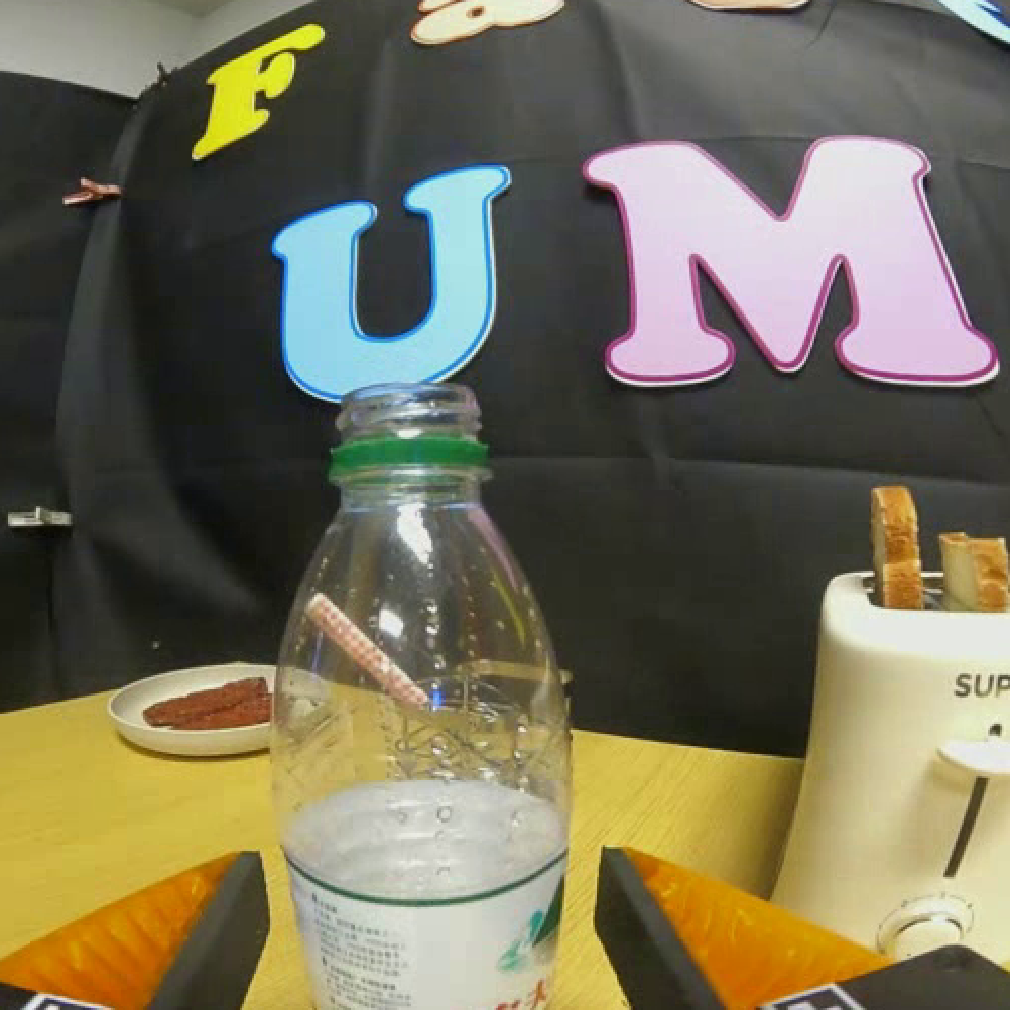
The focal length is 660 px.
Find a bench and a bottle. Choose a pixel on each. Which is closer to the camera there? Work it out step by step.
Bench: at (15, 813), depth: about 39.1 cm
Bottle: at (422, 793), depth: about 11.0 cm
Comparison: 11.0 < 39.1
Answer: bottle
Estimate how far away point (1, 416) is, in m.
0.929
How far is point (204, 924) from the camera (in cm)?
10.4
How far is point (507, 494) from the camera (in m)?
0.610
